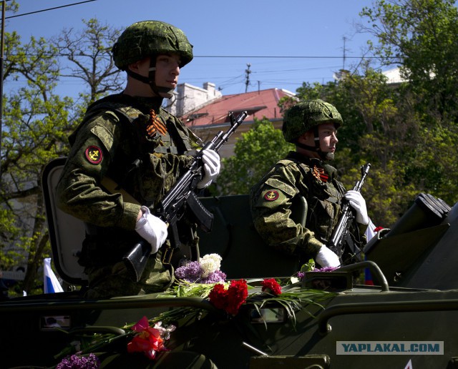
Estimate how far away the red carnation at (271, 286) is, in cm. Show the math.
Endpoints: (261, 288), (281, 288)
Actual span: about 9.1 cm
Span in the image = 281 - 261 = 20 px
Focal length: about 800 px
Depth = focal length * actual span / span in the image = 800 * 9.1 / 20 = 364.0 cm
